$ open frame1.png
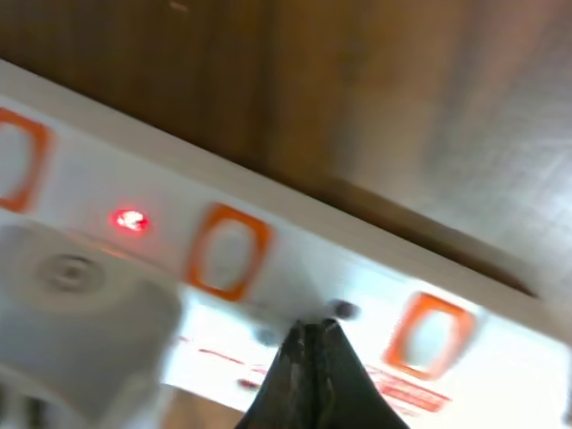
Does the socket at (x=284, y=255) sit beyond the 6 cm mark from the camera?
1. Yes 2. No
1
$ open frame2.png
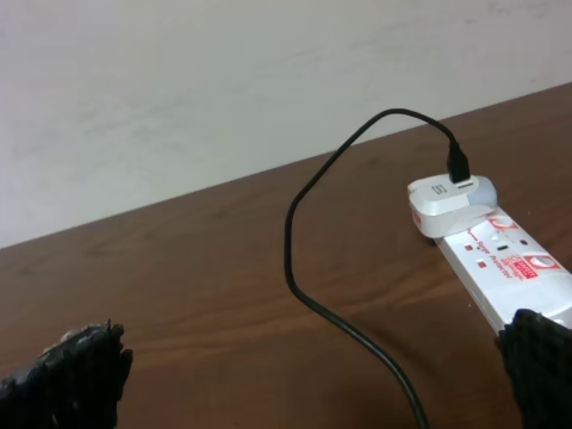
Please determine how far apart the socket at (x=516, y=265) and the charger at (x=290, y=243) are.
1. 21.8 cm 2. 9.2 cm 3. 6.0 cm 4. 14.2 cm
1
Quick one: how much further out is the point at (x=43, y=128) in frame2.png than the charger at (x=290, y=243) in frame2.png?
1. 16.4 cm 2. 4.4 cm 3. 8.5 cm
1
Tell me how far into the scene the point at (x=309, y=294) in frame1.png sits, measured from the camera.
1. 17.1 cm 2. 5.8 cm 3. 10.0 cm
3
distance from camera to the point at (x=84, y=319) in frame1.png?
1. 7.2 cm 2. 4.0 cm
1
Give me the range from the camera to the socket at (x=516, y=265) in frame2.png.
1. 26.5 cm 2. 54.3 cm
1
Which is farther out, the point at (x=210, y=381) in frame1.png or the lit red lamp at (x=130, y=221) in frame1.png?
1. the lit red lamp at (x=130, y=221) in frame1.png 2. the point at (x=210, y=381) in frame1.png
2
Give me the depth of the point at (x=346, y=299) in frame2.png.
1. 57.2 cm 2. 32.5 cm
2
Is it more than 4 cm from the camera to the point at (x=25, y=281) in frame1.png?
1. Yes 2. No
1
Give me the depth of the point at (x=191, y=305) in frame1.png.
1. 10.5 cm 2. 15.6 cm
1
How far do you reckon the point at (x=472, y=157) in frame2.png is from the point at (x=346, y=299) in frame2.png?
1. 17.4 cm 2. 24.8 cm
2
